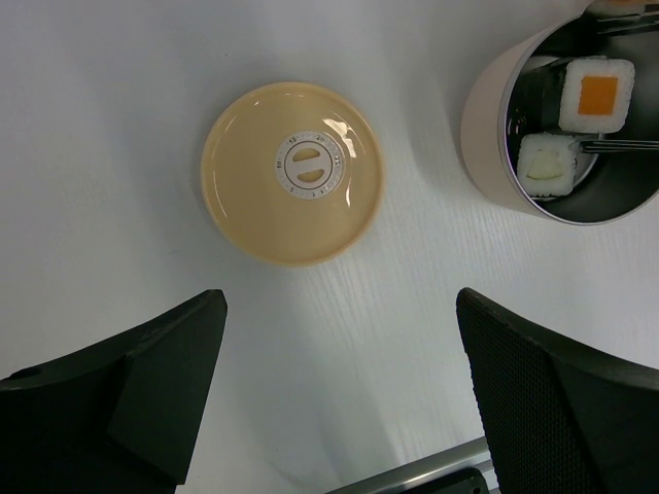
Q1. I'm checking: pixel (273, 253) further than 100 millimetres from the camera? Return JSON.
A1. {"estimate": true}

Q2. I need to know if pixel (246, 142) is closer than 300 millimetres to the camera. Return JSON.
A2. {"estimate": true}

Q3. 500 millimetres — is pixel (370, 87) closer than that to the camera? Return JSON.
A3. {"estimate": true}

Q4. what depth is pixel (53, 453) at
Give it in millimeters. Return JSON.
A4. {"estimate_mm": 65}

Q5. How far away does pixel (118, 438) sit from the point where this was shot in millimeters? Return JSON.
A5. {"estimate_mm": 81}

